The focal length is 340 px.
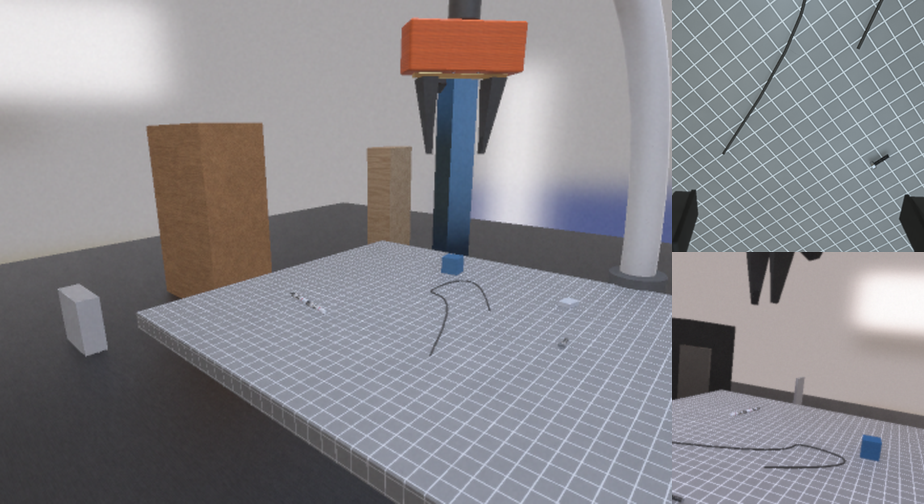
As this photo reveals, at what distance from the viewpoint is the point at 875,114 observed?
37.2 centimetres

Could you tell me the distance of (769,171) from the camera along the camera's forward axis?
40.2 cm

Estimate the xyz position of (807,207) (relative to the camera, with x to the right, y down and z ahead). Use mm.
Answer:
(12, 102, 428)

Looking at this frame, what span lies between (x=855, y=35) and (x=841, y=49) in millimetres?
19

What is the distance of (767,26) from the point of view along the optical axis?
0.326 m

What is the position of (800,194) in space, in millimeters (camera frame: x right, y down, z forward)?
(3, 84, 418)

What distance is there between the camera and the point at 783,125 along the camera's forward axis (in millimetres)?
375

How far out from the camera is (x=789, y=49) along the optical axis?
33.7 centimetres

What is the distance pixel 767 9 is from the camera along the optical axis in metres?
0.319

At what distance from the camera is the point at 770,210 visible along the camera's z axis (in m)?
0.429

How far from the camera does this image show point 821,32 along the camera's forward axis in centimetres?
33.0

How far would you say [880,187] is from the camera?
1.369ft

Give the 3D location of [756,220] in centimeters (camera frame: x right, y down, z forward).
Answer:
(-5.4, 12.2, 43.6)
